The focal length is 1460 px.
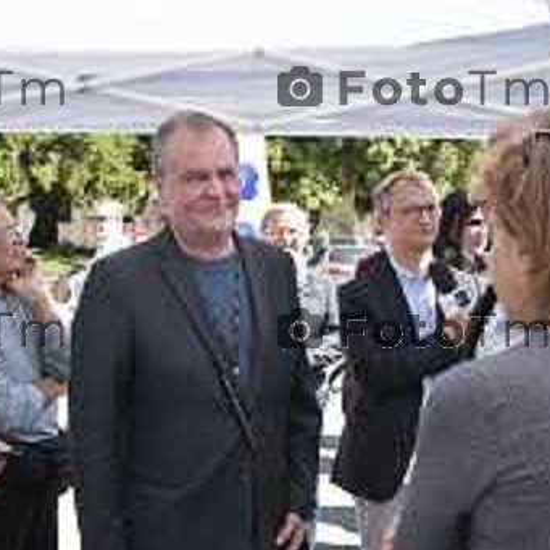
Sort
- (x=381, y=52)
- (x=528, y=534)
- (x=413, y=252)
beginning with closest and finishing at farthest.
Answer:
(x=528, y=534), (x=413, y=252), (x=381, y=52)

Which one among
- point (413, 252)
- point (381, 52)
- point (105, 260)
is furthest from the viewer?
point (381, 52)

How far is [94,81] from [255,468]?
3.00 metres

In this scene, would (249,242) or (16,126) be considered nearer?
(249,242)

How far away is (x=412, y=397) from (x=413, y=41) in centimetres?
148

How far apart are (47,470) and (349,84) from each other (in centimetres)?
220

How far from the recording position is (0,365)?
4.04 metres

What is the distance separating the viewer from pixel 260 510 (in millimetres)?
2890

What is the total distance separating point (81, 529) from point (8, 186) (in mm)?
27076

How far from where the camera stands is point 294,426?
3.02 metres

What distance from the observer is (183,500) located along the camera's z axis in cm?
280

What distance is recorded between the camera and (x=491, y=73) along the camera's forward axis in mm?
5332

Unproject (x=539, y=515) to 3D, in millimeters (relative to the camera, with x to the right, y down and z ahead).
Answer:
(306, 279, 1703)

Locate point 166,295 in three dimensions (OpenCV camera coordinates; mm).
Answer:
(-206, 40, 2769)

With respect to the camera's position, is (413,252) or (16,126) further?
(16,126)

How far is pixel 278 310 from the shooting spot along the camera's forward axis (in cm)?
293

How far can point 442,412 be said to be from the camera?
67.4 inches

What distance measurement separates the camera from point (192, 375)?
276 cm

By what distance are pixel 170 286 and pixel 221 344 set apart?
0.15 metres

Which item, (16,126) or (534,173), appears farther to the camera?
(16,126)

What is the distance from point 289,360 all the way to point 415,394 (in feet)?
4.93

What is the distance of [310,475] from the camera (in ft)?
9.94

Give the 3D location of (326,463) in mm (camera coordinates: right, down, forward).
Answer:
(294, 1076, 8325)
